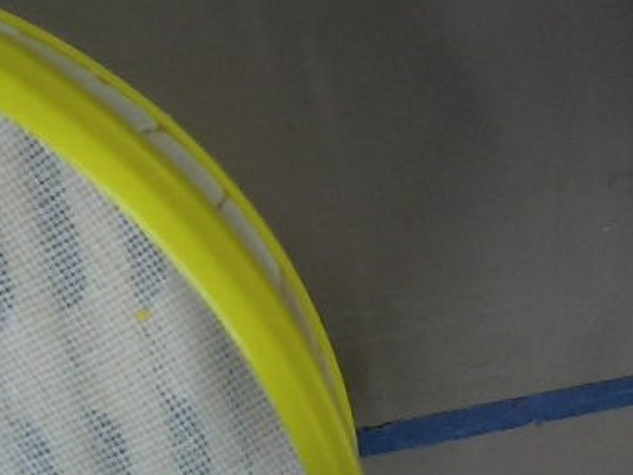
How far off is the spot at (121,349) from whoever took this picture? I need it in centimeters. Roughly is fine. 17
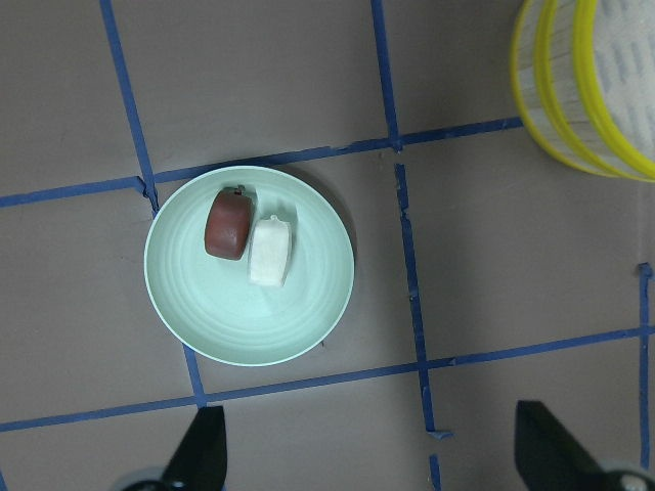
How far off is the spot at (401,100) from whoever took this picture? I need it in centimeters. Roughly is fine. 45
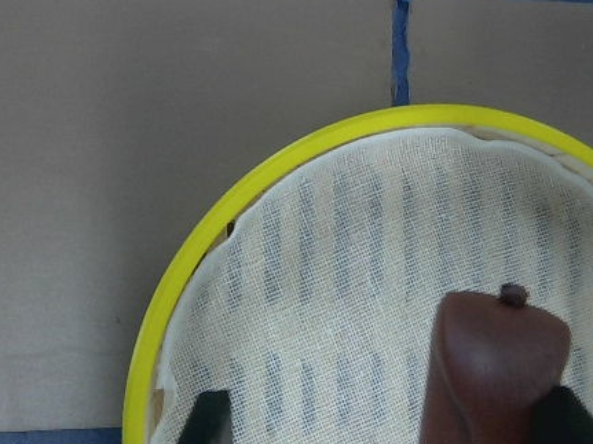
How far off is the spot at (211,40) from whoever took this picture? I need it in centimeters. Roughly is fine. 33
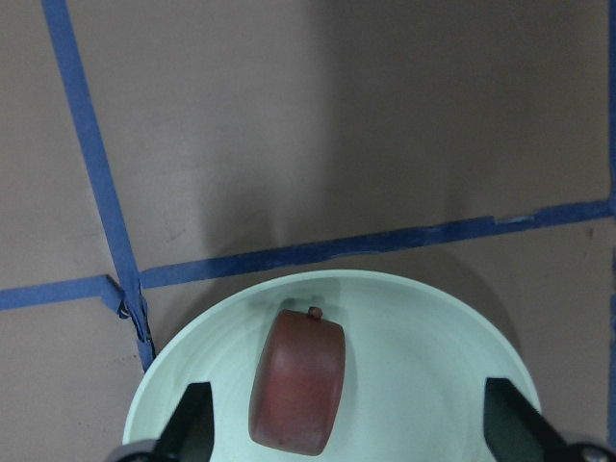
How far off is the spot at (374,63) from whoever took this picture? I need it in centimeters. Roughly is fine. 19
